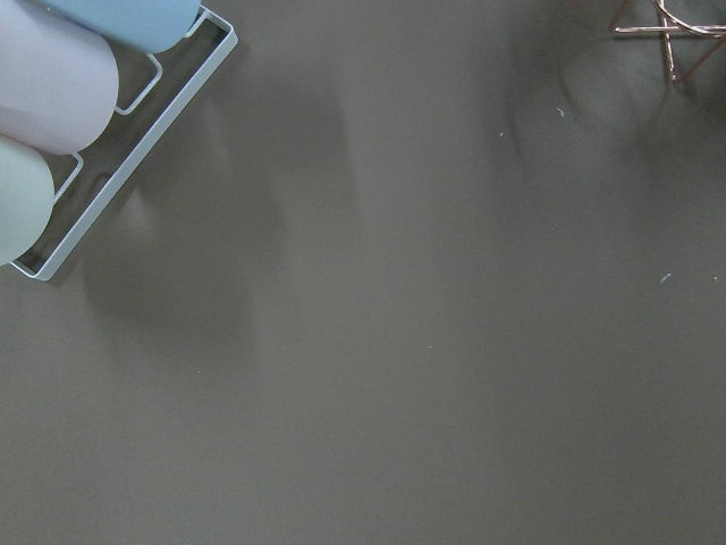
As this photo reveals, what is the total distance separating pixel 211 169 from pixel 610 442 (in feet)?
1.078

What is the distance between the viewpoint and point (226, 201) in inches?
14.84

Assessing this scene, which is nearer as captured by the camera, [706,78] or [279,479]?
[279,479]

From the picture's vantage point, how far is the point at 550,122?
0.379 metres

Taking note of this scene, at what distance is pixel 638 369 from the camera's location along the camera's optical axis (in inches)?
13.65

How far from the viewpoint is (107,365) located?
359 millimetres

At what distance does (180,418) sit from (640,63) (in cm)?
41.1

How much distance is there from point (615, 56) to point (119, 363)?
0.416 meters

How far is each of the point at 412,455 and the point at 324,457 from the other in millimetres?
57

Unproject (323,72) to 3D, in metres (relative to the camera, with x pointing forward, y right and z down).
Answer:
(0.392, -0.030, -0.151)

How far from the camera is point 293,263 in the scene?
1.205 feet

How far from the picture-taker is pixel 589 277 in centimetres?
35.8

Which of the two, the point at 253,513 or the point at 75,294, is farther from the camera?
the point at 75,294

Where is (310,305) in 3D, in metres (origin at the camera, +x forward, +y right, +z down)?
(0.362, -0.037, 0.021)

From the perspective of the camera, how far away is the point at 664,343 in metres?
0.349

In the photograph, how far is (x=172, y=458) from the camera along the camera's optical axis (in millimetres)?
347

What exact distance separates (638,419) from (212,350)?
0.932ft

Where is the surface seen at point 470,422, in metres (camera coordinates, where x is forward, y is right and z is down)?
(0.344, 0.070, 0.096)

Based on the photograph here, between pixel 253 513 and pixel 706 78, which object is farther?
pixel 706 78

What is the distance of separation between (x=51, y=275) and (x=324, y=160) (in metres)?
0.209

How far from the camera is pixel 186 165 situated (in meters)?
0.383
